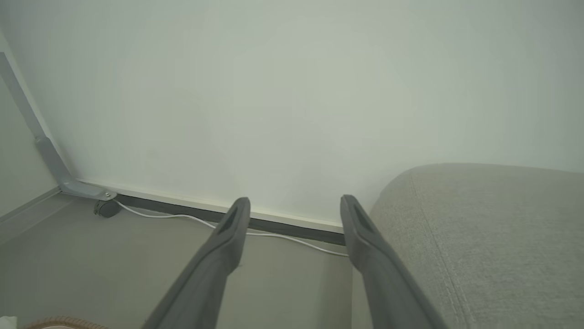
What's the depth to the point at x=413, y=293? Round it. 6cm
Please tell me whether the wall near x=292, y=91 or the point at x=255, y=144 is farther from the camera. the point at x=255, y=144
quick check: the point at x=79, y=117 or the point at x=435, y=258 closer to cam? the point at x=435, y=258
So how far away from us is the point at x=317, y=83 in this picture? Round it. 44cm
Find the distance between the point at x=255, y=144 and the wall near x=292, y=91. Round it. 16cm
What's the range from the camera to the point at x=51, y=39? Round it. 52cm
